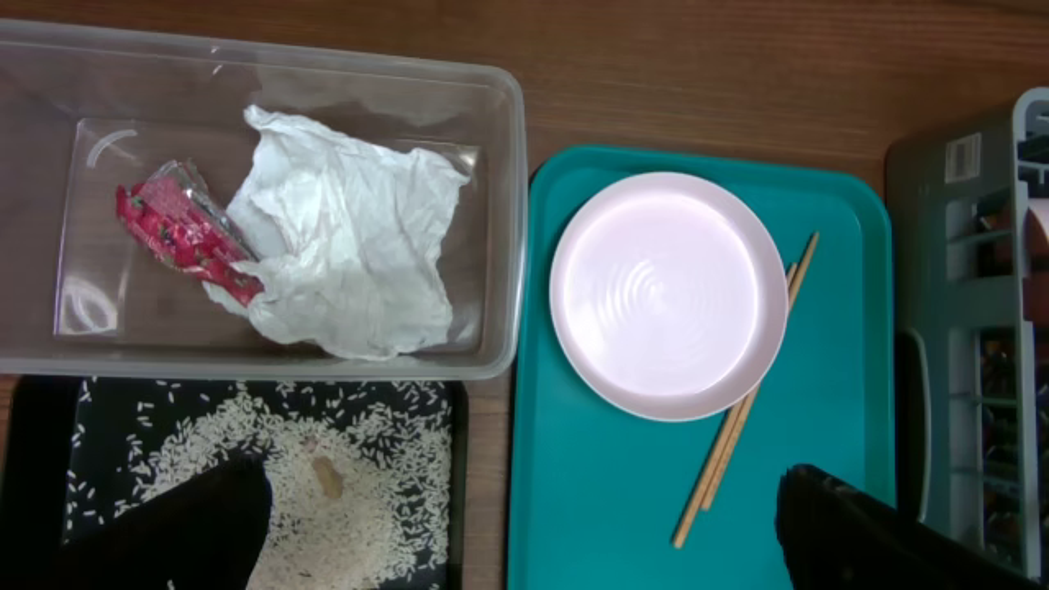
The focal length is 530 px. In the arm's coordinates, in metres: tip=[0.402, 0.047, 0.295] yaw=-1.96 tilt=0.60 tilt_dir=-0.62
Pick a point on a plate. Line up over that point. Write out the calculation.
Plate: pixel (667, 285)
Where the gripper would land: (463, 391)
Error right in the picture ~ 0.158 m
Error up in the picture ~ 0.082 m
Picture right, in the arm's axes = (cos(yaw), sin(yaw)) = (cos(-1.96), sin(-1.96)) = (-0.379, -0.925)
Picture up, in the arm's axes = (-sin(yaw), cos(yaw)) = (0.925, -0.379)
Move = error right * picture right + error up * picture up = 0.158 * (-0.379, -0.925) + 0.082 * (0.925, -0.379) = (0.016, -0.177) m
New position = tip + move = (0.402, 0.047) + (0.016, -0.177) = (0.418, -0.130) m
Length of the move = sqrt(0.016**2 + (-0.177)**2) = 0.178 m
Already lined up (within 0.02 m)? 0.178 >= 0.02, so no
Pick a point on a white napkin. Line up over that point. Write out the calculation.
White napkin: pixel (340, 210)
Where the gripper would land: (463, 391)
Error right in the picture ~ -0.090 m
Error up in the picture ~ 0.126 m
Picture right, in the arm's axes = (cos(yaw), sin(yaw)) = (cos(-1.96), sin(-1.96)) = (-0.379, -0.925)
Picture up, in the arm's axes = (-sin(yaw), cos(yaw)) = (0.925, -0.379)
Move = error right * picture right + error up * picture up = -0.090 * (-0.379, -0.925) + 0.126 * (0.925, -0.379) = (0.151, 0.035) m
New position = tip + move = (0.402, 0.047) + (0.151, 0.035) = (0.553, 0.082) m
Length of the move = sqrt(0.151**2 + 0.035**2) = 0.155 m
Already lined up (within 0.02 m)? 0.155 >= 0.02, so no
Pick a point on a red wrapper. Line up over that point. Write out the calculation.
Red wrapper: pixel (169, 213)
Where the gripper would land: (463, 391)
Error right in the picture ~ -0.193 m
Error up in the picture ~ 0.115 m
Picture right, in the arm's axes = (cos(yaw), sin(yaw)) = (cos(-1.96), sin(-1.96)) = (-0.379, -0.925)
Picture up, in the arm's axes = (-sin(yaw), cos(yaw)) = (0.925, -0.379)
Move = error right * picture right + error up * picture up = -0.193 * (-0.379, -0.925) + 0.115 * (0.925, -0.379) = (0.180, 0.135) m
New position = tip + move = (0.402, 0.047) + (0.180, 0.135) = (0.582, 0.182) m
Length of the move = sqrt(0.180**2 + 0.135**2) = 0.225 m
Already lined up (within 0.02 m)? 0.225 >= 0.02, so no
